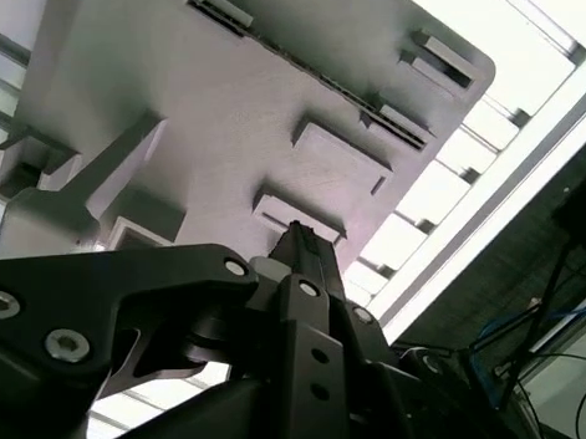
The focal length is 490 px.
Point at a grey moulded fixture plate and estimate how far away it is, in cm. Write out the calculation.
Position in the image: (321, 97)
Endpoints: (32, 129), (455, 129)
Span in pixels = 455 - 32 = 423 px
Real span ≈ 23.7 cm
Depth = focal length · real span / span in pixels = 490 · 23.7 / 423 = 27.5 cm
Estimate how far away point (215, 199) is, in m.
0.30
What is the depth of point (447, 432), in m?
0.09
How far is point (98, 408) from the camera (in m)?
0.40
